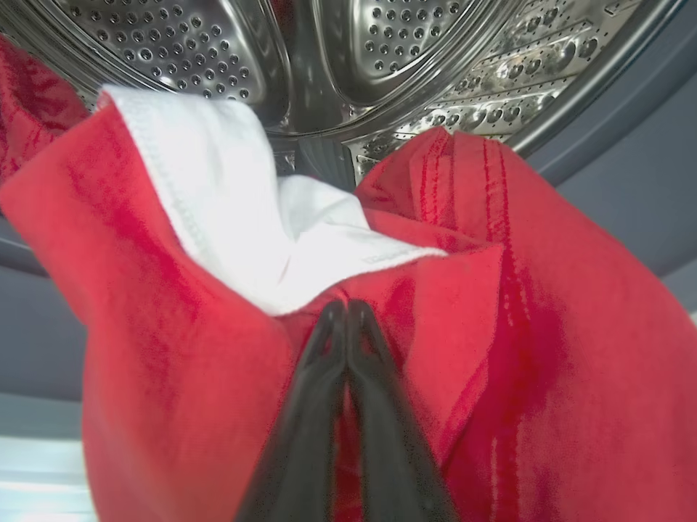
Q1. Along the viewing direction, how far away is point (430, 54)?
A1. 33.7 cm

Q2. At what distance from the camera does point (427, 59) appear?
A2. 33.9 cm

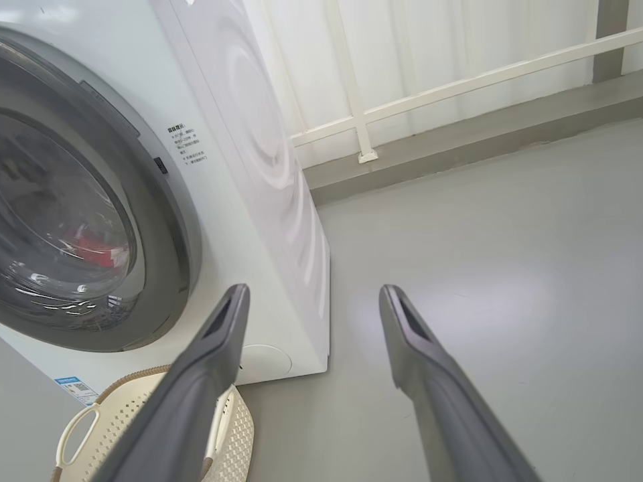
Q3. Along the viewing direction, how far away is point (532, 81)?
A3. 133.3 cm

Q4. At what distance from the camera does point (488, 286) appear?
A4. 70.6 cm

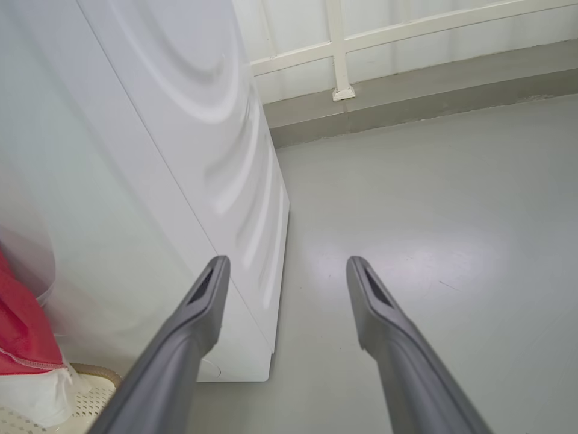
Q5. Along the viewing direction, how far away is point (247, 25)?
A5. 101.5 cm

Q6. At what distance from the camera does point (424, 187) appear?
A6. 69.9 cm

